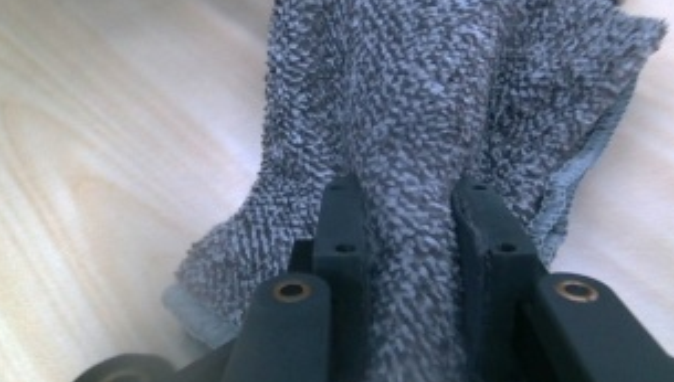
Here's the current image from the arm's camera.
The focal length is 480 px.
Figure out whether the cloth at pixel (447, 62) or point (330, 135) is nearer the camera. Reply in plain English.
Answer:
Pretty sure it's the cloth at pixel (447, 62).
farther from camera: point (93, 14) or point (133, 230)? Reply in plain English.
Answer:
My answer is point (93, 14).
Measure point (272, 164) to the cloth at pixel (447, 62), straight line. (Unit: cm) Reply in plain English.
Answer:
My estimate is 5 cm.
Let me check the distance from point (330, 135) to point (171, 310). (Unit: cm) Reply in plain English.
Answer:
roughly 6 cm
Pick the farther one: point (272, 164) or point (403, 168). Reply in plain English.
Answer:
Probably point (272, 164).
what's the real distance point (133, 230) to point (531, 85)
(Unit: cm) Reply in plain English.
Answer:
Around 11 cm.
